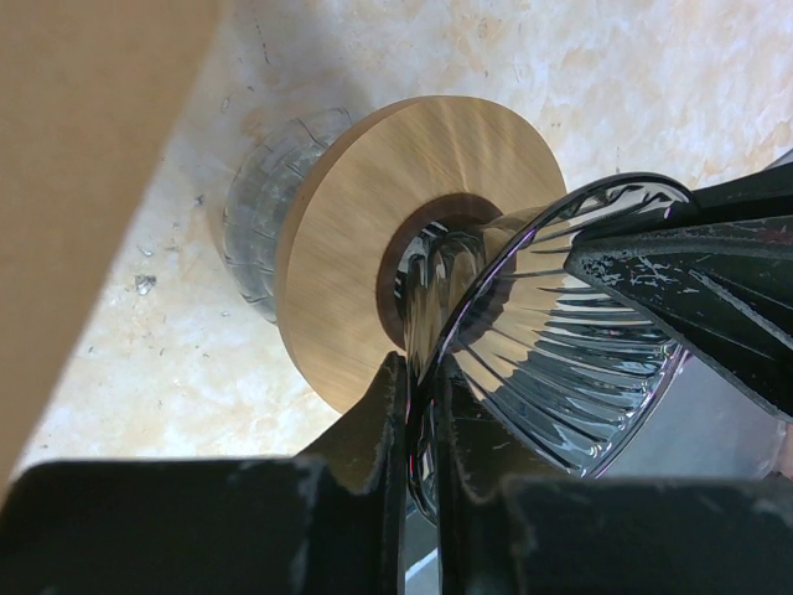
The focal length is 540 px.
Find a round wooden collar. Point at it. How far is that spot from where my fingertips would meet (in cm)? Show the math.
Where the fingertips would meet: pixel (422, 367), depth: about 14.9 cm
Round wooden collar: pixel (441, 158), depth: about 16.9 cm
Ahead = object depth - fingertip depth = 16.9 - 14.9 = 2.0 cm
Right of the fingertips: about 0.6 cm
Down from the fingertips: about -6.3 cm
Straight-line distance = sqrt(ahead^2 + right^2 + down^2) = sqrt(2.0^2 + 0.6^2 + (-6.3)^2) = 6.6 cm
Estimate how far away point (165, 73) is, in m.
0.211
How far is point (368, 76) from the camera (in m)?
0.258
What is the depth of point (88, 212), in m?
0.212
